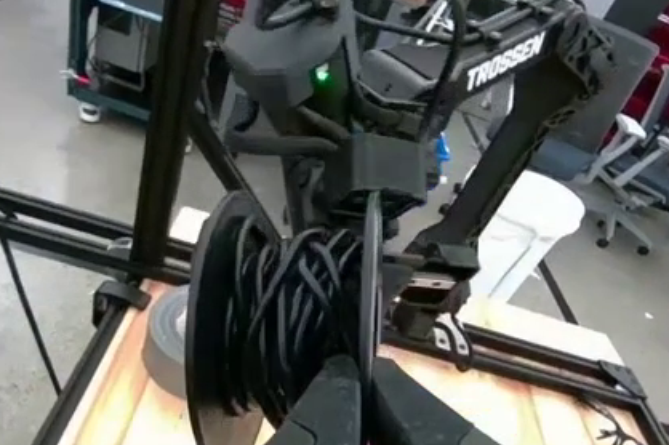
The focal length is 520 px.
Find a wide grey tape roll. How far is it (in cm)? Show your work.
Location: (164, 340)
Edge pixels: (163, 387), (166, 293)
Apparent size = √((166 − 163)² + (387 − 293)²) = 94 px
Real size ≈ 10.3 cm
Depth = focal length × real size / apparent size = 520 × 10.3 / 94 = 57.0 cm
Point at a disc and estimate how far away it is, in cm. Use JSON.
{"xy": [224, 431], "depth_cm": 12.5}
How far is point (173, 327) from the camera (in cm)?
54.2
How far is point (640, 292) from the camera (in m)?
2.98
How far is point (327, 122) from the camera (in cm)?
30.7
